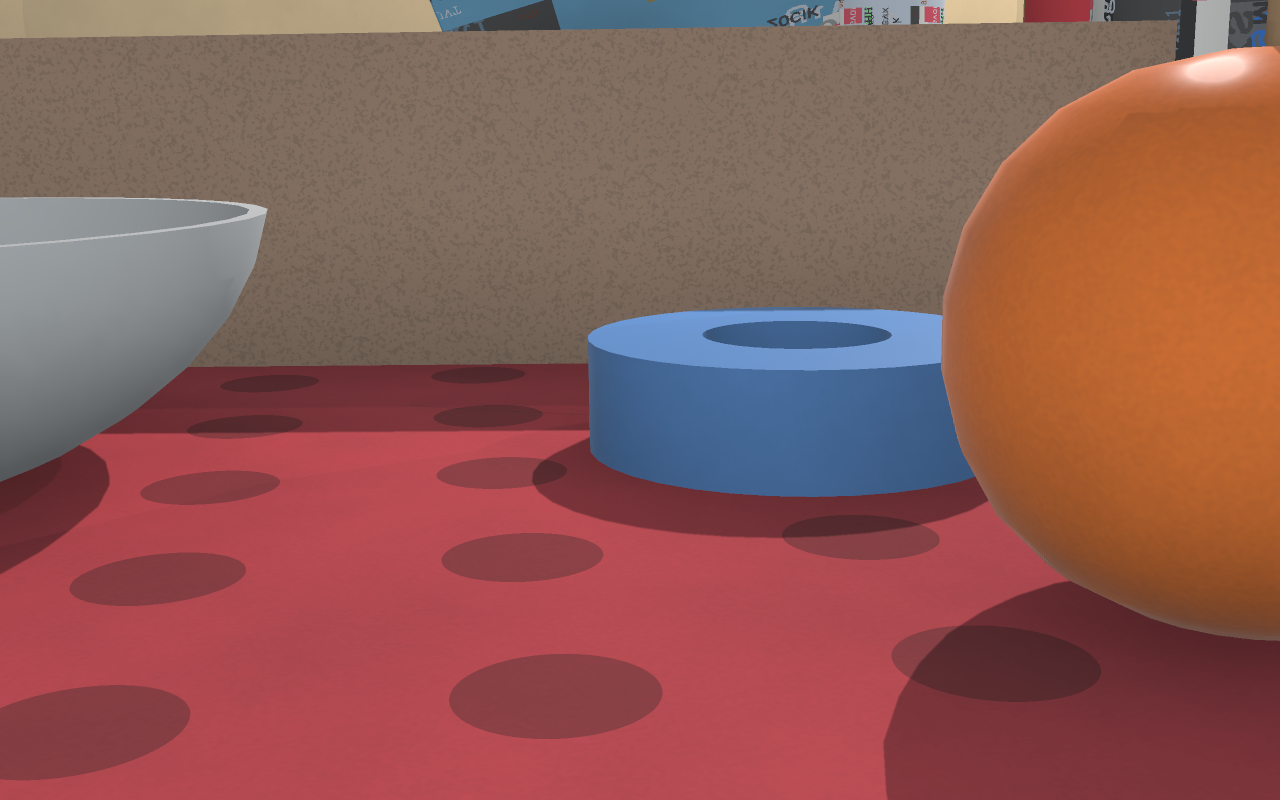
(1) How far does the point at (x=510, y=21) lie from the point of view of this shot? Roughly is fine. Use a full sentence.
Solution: The point at (x=510, y=21) sits 0.59 m from the camera.
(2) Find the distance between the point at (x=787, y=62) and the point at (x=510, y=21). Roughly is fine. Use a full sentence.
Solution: From the point at (x=787, y=62) to the point at (x=510, y=21) it is 0.31 m.
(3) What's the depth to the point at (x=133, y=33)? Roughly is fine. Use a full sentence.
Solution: The picture puts the point at (x=133, y=33) at a depth of 0.90 m.
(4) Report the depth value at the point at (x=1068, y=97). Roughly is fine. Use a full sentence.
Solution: The depth at the point at (x=1068, y=97) is 0.31 m.
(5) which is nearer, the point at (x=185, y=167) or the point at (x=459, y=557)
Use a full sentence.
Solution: From the camera's viewpoint, the closer of the point at (x=185, y=167) and the point at (x=459, y=557) is the point at (x=459, y=557).
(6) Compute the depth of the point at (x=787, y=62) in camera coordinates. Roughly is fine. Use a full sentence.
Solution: Relative to the camera, the point at (x=787, y=62) sits at a depth of 0.31 m.
